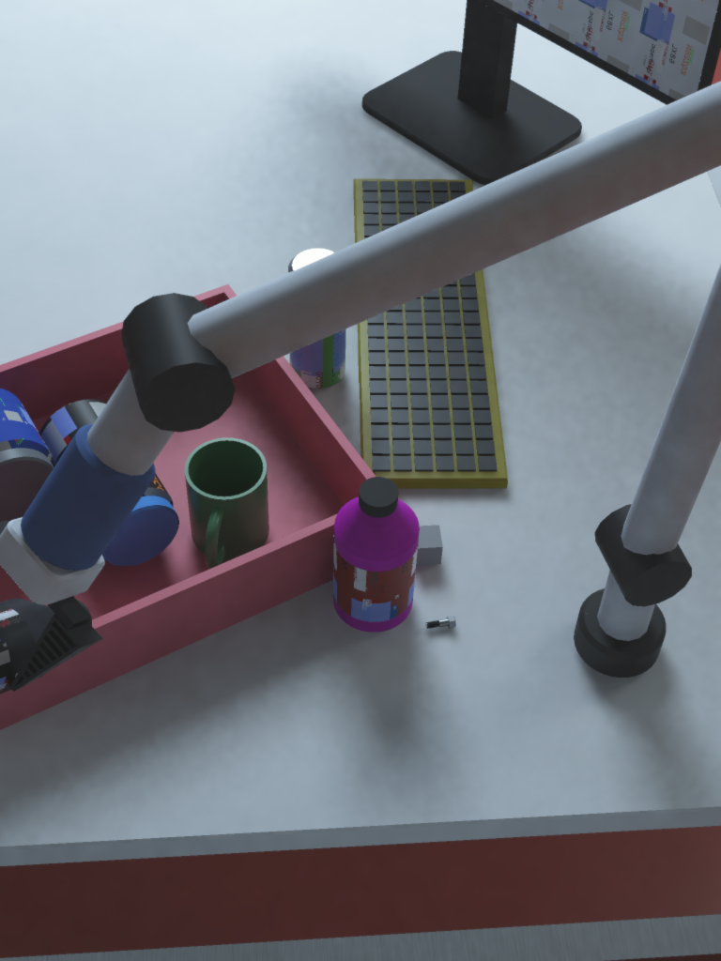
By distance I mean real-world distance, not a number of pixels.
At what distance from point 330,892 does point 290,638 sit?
0.78 m

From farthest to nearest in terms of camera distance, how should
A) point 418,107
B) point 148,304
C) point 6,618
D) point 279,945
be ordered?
point 418,107 > point 6,618 > point 148,304 > point 279,945

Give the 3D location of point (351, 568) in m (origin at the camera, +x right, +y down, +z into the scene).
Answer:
(-0.007, 0.068, 1.069)

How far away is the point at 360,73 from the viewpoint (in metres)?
1.65

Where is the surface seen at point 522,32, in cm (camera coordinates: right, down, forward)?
(20.3, -56.2, 172.0)

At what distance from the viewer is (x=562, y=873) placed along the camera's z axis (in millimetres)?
1812

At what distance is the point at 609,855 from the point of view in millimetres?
1830

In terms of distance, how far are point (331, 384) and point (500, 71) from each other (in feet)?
1.55

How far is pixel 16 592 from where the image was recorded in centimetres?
113.9

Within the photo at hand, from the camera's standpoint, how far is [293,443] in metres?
1.25

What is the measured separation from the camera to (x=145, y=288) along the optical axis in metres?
1.39

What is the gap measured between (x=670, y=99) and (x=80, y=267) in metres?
0.62

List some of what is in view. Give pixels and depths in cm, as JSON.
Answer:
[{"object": "bolt", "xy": [442, 622], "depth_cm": 112.5}, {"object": "block", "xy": [429, 545], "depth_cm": 115.5}]

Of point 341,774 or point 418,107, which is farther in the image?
point 418,107

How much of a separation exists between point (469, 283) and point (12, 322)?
0.46 meters

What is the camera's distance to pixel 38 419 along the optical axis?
1267 millimetres

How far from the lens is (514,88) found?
1.62 m

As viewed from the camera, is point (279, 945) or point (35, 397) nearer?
point (279, 945)
